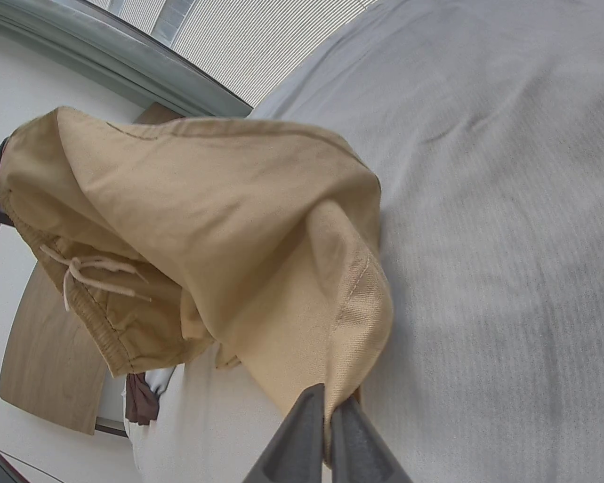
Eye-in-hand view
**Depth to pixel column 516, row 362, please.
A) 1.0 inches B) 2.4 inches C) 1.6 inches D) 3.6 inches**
B)

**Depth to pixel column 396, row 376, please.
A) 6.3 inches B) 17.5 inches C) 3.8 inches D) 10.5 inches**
C)

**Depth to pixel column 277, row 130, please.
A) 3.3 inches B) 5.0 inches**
B)

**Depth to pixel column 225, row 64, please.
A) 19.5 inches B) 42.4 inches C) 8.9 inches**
B)

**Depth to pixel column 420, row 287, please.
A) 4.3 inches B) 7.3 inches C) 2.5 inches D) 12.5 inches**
A)

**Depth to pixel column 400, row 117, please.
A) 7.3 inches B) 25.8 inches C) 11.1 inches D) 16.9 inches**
A)

